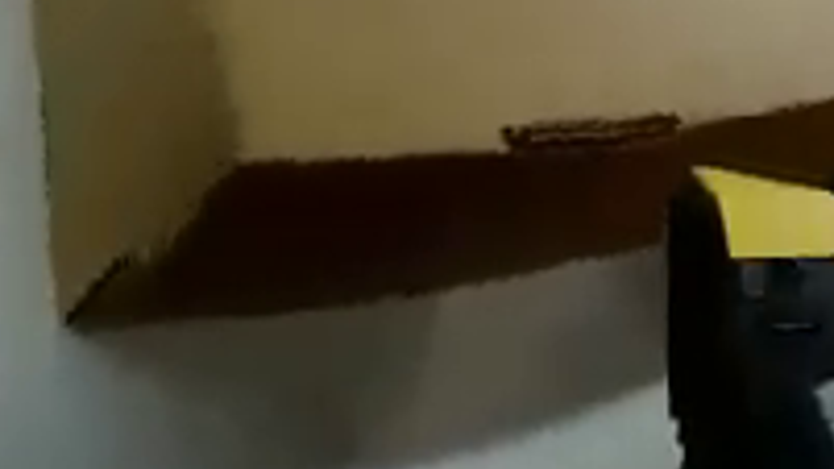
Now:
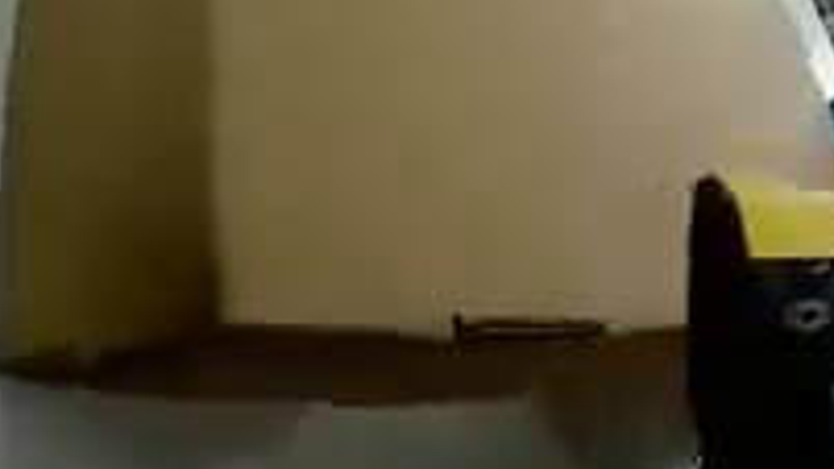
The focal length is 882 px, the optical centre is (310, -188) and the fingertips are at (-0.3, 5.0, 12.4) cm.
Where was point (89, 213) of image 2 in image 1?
[118, 128]
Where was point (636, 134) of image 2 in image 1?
out of view
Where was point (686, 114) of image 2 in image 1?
out of view
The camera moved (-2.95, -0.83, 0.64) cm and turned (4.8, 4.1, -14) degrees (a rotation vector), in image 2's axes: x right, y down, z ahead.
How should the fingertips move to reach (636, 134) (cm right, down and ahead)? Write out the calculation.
Same point in image 1: out of view, so can't triangulate
Depth by eye ≈ 18.3 cm
Right of the camera ≈ 7.5 cm
Down from the camera ≈ 7.4 cm
Offset = (right, down, depth) − fingertips = (7.5, 7.4, 18.3) − (-0.3, 5.0, 12.4) = (7.8, 2.4, 5.9) cm
Would the fingertips close on that exact spot? no
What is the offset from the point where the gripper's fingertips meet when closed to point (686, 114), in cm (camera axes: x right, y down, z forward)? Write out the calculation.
Same point in image 1: out of view, so can't triangulate
Depth by eye ≈ 20.8 cm
Right of the camera ≈ 9.9 cm
Down from the camera ≈ 8.0 cm
Offset = (right, down, depth) − fingertips = (9.9, 8.0, 20.8) − (-0.3, 5.0, 12.4) = (10.2, 3.0, 8.4) cm
Would the fingertips close on that exact spot? no
